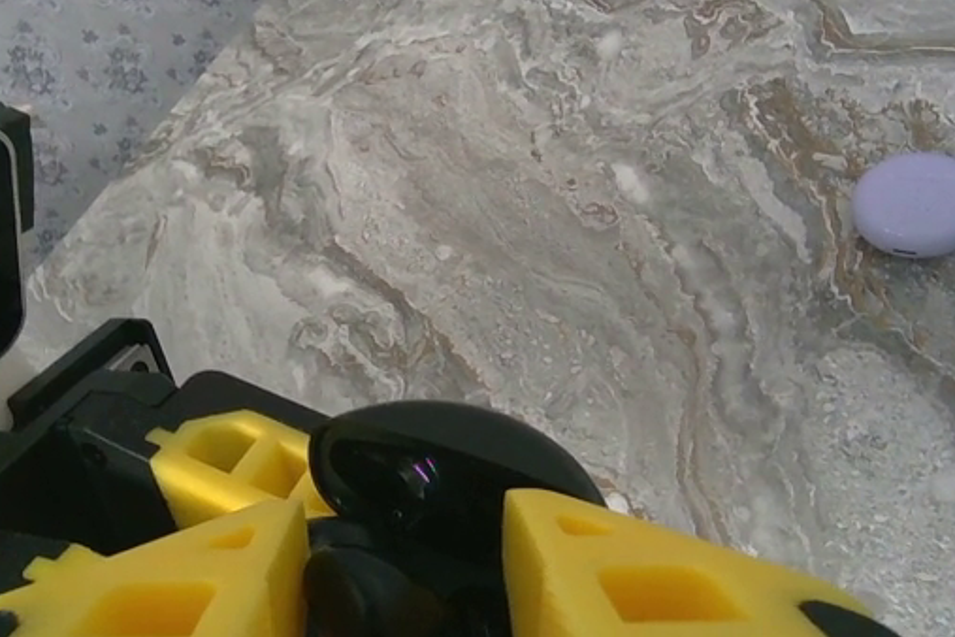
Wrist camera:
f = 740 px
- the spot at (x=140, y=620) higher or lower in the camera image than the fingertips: lower
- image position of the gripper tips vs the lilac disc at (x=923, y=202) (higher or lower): lower
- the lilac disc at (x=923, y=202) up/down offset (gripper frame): down by 0.043 meters
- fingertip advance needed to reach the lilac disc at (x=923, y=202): 0.220 meters
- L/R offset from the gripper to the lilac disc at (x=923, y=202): right by 0.226 meters
